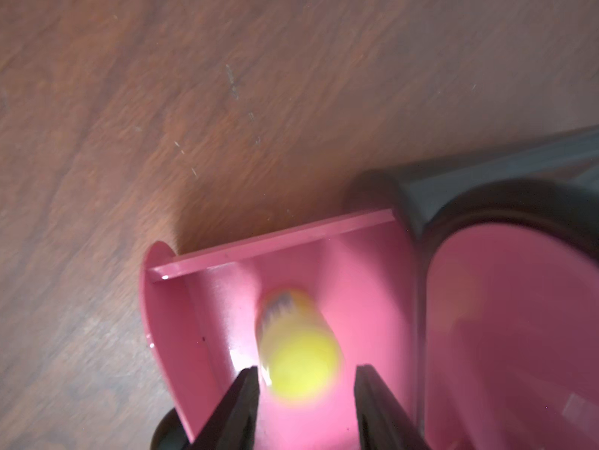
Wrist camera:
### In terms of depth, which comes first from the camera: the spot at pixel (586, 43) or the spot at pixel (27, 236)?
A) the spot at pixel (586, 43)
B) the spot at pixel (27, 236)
B

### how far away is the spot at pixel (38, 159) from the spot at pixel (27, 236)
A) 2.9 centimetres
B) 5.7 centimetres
A

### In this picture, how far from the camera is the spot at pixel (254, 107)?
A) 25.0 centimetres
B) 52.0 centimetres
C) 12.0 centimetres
C

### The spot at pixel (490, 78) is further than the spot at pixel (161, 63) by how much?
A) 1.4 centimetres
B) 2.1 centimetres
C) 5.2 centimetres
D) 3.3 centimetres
C

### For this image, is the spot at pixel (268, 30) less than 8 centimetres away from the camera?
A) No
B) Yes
A

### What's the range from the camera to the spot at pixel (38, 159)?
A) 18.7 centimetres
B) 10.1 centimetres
B

